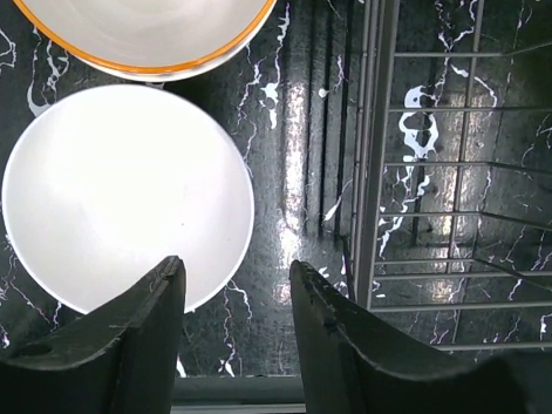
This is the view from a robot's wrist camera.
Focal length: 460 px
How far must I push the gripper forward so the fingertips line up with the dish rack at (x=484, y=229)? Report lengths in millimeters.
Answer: Roughly 104 millimetres.
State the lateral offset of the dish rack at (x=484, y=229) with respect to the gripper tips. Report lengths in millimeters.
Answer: 160 millimetres to the right.
